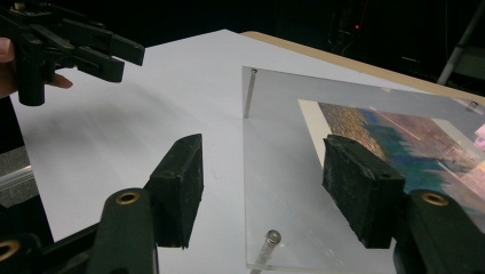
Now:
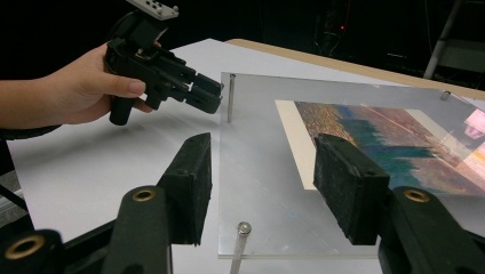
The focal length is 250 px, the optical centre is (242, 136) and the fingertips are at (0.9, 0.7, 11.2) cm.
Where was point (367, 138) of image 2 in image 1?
[394, 147]
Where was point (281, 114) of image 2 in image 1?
[305, 115]
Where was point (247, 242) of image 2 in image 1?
[273, 251]
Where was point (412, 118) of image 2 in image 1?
[439, 128]
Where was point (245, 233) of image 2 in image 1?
[274, 242]
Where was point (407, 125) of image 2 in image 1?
[435, 135]
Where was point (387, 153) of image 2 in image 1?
[415, 164]
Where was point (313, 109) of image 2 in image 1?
[338, 111]
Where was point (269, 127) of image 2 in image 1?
[291, 127]
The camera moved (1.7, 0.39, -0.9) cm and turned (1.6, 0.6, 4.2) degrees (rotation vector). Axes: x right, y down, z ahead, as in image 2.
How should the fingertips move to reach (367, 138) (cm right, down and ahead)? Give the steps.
Match in image 1: (394, 147)
Lens distortion: small
With the camera's turn undone = (394, 147) rotated by (-1.6, -0.6, -4.2) degrees = (391, 143)
Parallax in x = 391 - 367 = 24 px
Pixels from centre = 391 - 242 = 149 px
Depth = (focal length * move right - pixels from centre * move ahead) / parallax = (250 * 1.7 - 149 * (-0.9)) / 24 = (425 - (-134.1)) / 24 = 559.1 / 24 = 23.3 cm
Right of the camera: about 11.8 cm
Down from the camera: about 0.2 cm
From the fingertips = (right, down, depth) - fingertips = (11.8, 0.2, 23.3) - (0.9, 0.7, 11.2) = (10.9, -0.5, 12.1) cm
Between the fingers? no
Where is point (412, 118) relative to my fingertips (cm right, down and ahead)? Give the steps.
Match in image 1: (439, 128)
Lens distortion: small
With the camera's turn undone = (439, 128) rotated by (-1.6, -0.6, -4.2) degrees = (434, 121)
Parallax in x = 434 - 412 = 22 px
Pixels from centre = 434 - 242 = 192 px
Depth = (focal length * move right - pixels from centre * move ahead) / parallax = (250 * 1.7 - 192 * (-0.9)) / 22 = (425 - (-172.8)) / 22 = 597.8 / 22 = 27.2 cm
Right of the camera: about 18.8 cm
Down from the camera: about -2.0 cm
From the fingertips = (right, down, depth) - fingertips = (18.8, -2.0, 27.2) - (0.9, 0.7, 11.2) = (17.9, -2.7, 16.0) cm
Between the fingers? no
